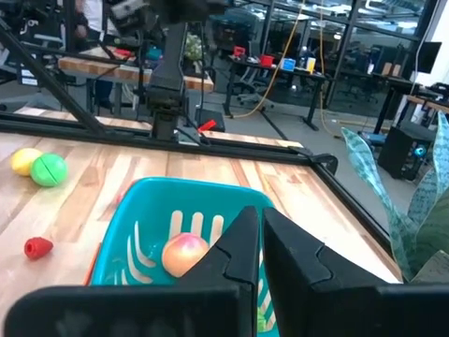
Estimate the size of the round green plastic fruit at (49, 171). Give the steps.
Actual span ≈ 6.1 cm
Endpoints: (49, 153), (49, 186)
Span in the image = 186 - 153 = 33 px
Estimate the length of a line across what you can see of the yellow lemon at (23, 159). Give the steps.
Actual span ≈ 5.2 cm
Endpoints: (15, 172), (31, 148)
Span in the image = √((31 - 15)² + (172 - 148)²) = 29 px
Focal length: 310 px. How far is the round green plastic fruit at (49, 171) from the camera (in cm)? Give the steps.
Distance from the camera = focal length × actual span / span in the image = 310 × 6.1 / 33 = 57.3 cm
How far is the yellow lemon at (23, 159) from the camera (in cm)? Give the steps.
Distance from the camera = focal length × actual span / span in the image = 310 × 5.2 / 29 = 55.6 cm
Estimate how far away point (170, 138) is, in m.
0.831
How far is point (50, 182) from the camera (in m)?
0.563
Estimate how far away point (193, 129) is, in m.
0.874
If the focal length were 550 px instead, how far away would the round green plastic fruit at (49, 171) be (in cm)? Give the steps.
Distance from the camera = focal length × actual span / span in the image = 550 × 6.1 / 33 = 101.7 cm
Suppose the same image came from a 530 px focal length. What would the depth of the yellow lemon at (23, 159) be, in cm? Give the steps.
Distance from the camera = focal length × actual span / span in the image = 530 × 5.2 / 29 = 95.0 cm
